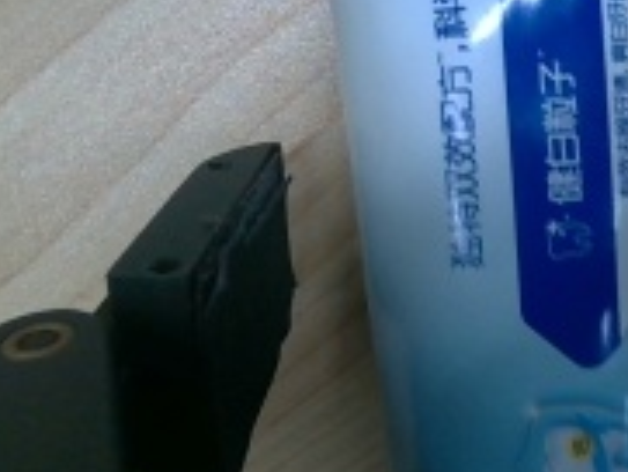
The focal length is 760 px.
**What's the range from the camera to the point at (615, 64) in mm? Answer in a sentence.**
I'd say 75mm.

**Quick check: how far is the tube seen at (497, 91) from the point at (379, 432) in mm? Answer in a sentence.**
That's roughly 63mm.

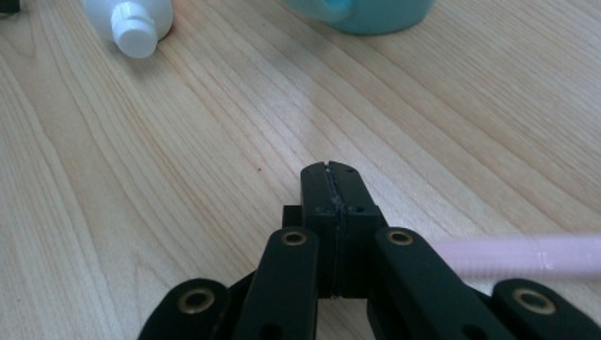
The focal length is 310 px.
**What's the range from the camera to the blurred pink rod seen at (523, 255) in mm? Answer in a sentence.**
I'd say 97mm.

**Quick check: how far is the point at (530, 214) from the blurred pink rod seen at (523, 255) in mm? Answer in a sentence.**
That's roughly 16mm.

